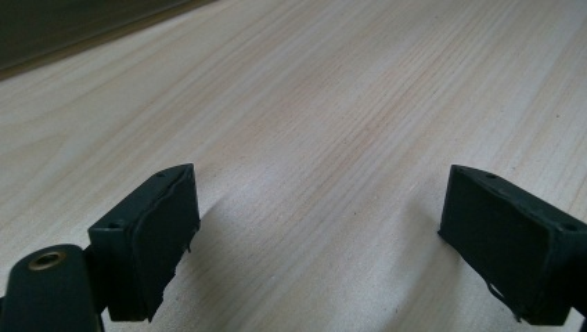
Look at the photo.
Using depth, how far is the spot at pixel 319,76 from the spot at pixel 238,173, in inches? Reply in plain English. Between the spot at pixel 319,76 and the spot at pixel 238,173, the distance is 2.3 in.
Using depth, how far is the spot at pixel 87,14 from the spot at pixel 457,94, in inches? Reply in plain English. Between the spot at pixel 87,14 and the spot at pixel 457,94, the distance is 7.2 in.
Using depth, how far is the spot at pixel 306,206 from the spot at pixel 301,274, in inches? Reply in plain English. Between the spot at pixel 306,206 and the spot at pixel 301,274, the distance is 0.9 in.
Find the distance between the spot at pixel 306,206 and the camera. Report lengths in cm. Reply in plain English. The camera sees the spot at pixel 306,206 at a depth of 10.6 cm.
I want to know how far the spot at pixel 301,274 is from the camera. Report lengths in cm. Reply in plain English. In this image, the depth of the spot at pixel 301,274 is roughly 9.5 cm.
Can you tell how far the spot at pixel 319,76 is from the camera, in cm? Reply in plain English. The distance from the camera to the spot at pixel 319,76 is 13.3 cm.
